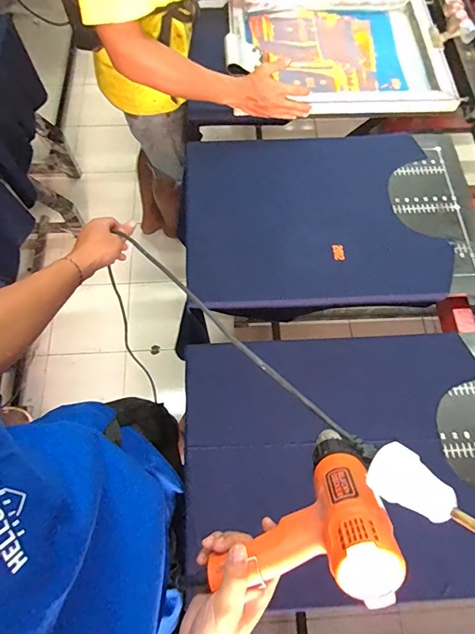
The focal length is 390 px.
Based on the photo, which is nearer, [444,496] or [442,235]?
[444,496]

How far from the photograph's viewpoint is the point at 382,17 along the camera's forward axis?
1.090 metres

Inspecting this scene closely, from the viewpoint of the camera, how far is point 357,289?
30.06 inches

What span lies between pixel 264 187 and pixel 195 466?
0.557m

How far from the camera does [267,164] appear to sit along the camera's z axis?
836 millimetres

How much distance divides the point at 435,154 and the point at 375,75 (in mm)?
287

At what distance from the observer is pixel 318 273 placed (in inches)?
30.98

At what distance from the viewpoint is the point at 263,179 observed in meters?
0.828

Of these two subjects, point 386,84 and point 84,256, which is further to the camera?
point 386,84

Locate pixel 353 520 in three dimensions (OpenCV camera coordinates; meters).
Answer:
(0.107, 0.187, 0.364)

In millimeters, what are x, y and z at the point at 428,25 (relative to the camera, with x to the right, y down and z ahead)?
(510, -778, 1053)

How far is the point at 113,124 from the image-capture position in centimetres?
226.6

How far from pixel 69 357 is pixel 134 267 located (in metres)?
0.478

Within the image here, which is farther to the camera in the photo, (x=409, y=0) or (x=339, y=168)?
(x=409, y=0)

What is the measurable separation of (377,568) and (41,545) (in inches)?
10.61

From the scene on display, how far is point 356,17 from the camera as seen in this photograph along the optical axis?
3.597 ft

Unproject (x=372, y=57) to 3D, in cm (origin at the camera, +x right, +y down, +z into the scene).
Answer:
(35.3, -68.0, 103.5)

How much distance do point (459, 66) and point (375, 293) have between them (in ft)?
2.339

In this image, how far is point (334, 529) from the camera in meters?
0.370

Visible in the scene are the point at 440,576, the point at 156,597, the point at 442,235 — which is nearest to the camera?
the point at 156,597

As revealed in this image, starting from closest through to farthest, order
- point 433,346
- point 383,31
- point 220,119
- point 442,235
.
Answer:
point 433,346, point 442,235, point 220,119, point 383,31

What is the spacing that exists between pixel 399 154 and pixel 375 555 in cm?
83.4

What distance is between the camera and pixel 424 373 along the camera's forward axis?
0.689 meters
